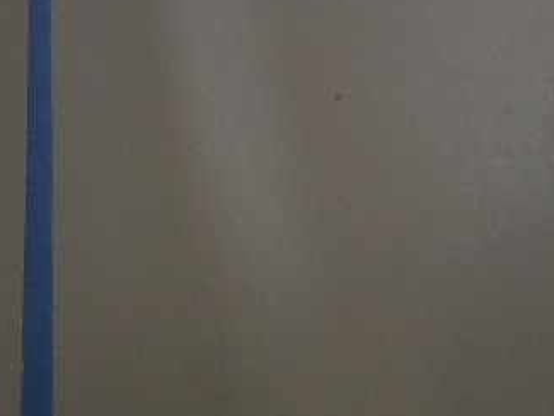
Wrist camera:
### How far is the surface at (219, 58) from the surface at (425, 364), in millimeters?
157

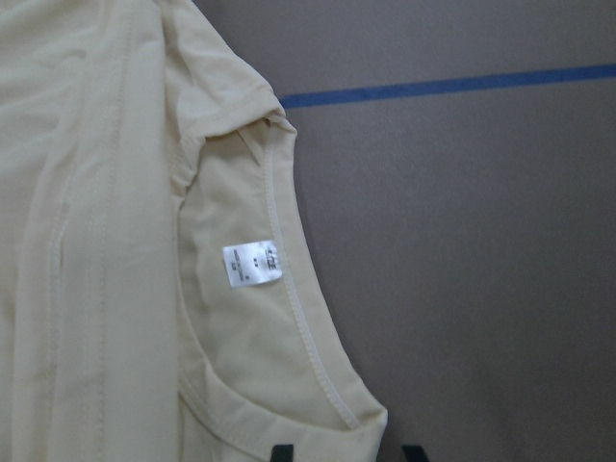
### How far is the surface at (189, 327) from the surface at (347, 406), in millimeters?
76

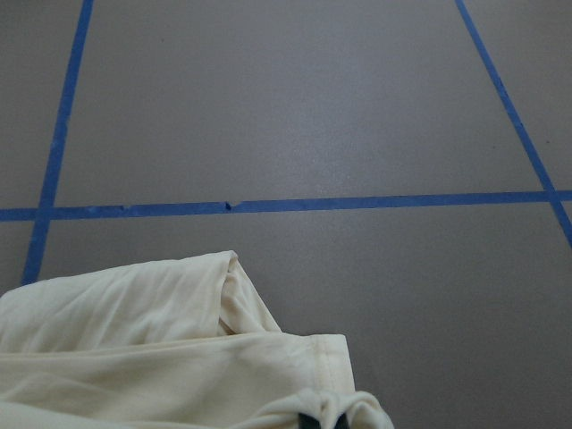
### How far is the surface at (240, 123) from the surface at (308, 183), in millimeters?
80

